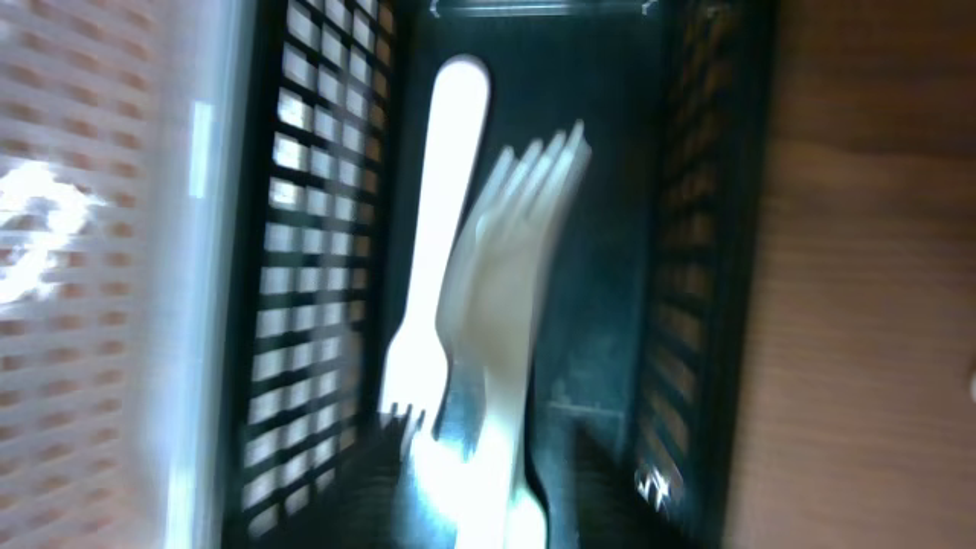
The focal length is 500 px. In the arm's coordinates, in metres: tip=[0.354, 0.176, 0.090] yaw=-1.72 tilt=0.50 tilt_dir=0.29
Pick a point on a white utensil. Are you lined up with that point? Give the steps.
White utensil: at (415, 372)
Where the gripper would land: (539, 373)
Offset right in the picture ≈ -0.045 m
Offset up in the picture ≈ -0.001 m
Picture right, in the arm's axes = (cos(yaw), sin(yaw)) = (cos(-1.72), sin(-1.72)) = (-0.149, -0.989)
Picture up, in the arm's axes = (-sin(yaw), cos(yaw)) = (0.989, -0.149)
Move = offset right * picture right + offset up * picture up = -0.045 * (-0.149, -0.989) + (-0.001) * (0.989, -0.149) = (0.006, 0.045) m
Target = tip + move = (0.354, 0.176) + (0.006, 0.045) = (0.360, 0.221) m
Length of the move = sqrt(0.006^2 + 0.045^2) = 0.045 m
Lined up (within 0.02 m)? 0.045 >= 0.02, so no
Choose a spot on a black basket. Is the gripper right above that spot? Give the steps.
Black basket: at (648, 67)
Where the gripper would land: (539, 373)
Offset right in the picture ≈ 0.039 m
Offset up in the picture ≈ 0.110 m
Picture right, in the arm's axes = (cos(yaw), sin(yaw)) = (cos(-1.72), sin(-1.72)) = (-0.149, -0.989)
Picture up, in the arm's axes = (-sin(yaw), cos(yaw)) = (0.989, -0.149)
Move = offset right * picture right + offset up * picture up = 0.039 * (-0.149, -0.989) + 0.110 * (0.989, -0.149) = (0.103, -0.055) m
Target = tip + move = (0.354, 0.176) + (0.103, -0.055) = (0.457, 0.121) m
Length of the move = sqrt(0.103^2 + (-0.055)^2) = 0.117 m
Lined up (within 0.02 m)? 0.117 >= 0.02, so no
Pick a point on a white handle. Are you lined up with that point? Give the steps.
White handle: at (459, 101)
Where the gripper would land: (539, 373)
Offset right in the picture ≈ -0.029 m
Offset up in the picture ≈ 0.102 m
Picture right, in the arm's axes = (cos(yaw), sin(yaw)) = (cos(-1.72), sin(-1.72)) = (-0.149, -0.989)
Picture up, in the arm's axes = (-sin(yaw), cos(yaw)) = (0.989, -0.149)
Move = offset right * picture right + offset up * picture up = -0.029 * (-0.149, -0.989) + 0.102 * (0.989, -0.149) = (0.105, 0.013) m
Target = tip + move = (0.354, 0.176) + (0.105, 0.013) = (0.459, 0.189) m
Length of the move = sqrt(0.105^2 + 0.013^2) = 0.106 m
Lined up (within 0.02 m)? 0.106 >= 0.02, so no
